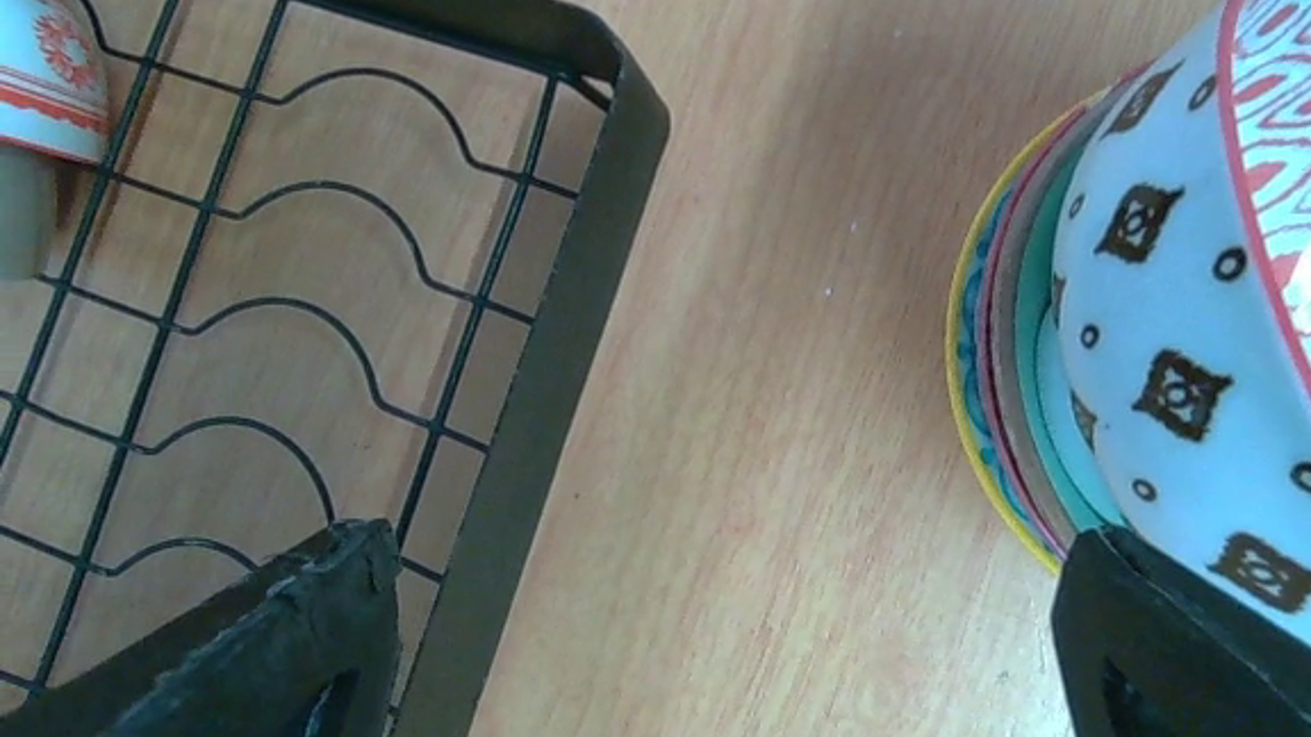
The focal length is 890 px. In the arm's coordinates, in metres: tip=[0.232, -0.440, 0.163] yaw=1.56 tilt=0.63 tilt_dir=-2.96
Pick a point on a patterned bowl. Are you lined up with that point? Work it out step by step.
Patterned bowl: at (1257, 251)
Spot straight below the gripper: (806, 470)
Offset right in the picture ~ 0.057 m
Offset up in the picture ~ 0.035 m
Picture right, in the arm's axes = (cos(yaw), sin(yaw)) = (cos(1.56), sin(1.56)) = (0.011, 1.000)
Picture up, in the arm's axes = (-sin(yaw), cos(yaw)) = (-1.000, 0.011)
Move = offset right * picture right + offset up * picture up = 0.057 * (0.011, 1.000) + 0.035 * (-1.000, 0.011) = (-0.034, 0.057) m
New position = tip + move = (0.232, -0.440) + (-0.034, 0.057) = (0.198, -0.383) m
Distance to move = sqrt((-0.034)**2 + 0.057**2) = 0.066 m
Lined up (within 0.02 m)? 0.066 >= 0.02, so no
